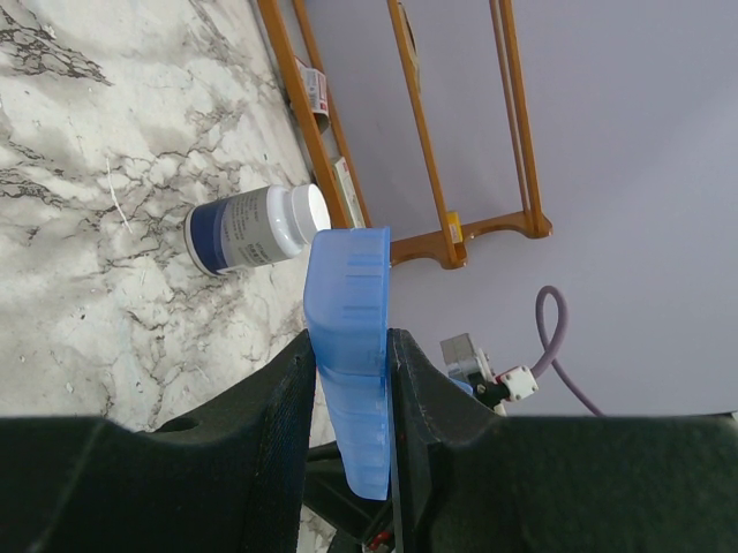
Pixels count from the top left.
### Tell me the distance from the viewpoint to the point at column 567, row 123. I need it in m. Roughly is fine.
Its depth is about 0.74 metres.

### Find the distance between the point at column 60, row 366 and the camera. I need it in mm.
Estimated at 188 millimetres.

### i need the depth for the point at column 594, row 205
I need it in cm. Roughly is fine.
The depth is 75 centimetres.

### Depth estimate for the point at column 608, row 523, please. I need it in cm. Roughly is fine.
Approximately 3 centimetres.

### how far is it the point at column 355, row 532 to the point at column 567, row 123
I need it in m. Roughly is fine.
~0.70 metres

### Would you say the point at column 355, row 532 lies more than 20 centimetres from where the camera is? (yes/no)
yes

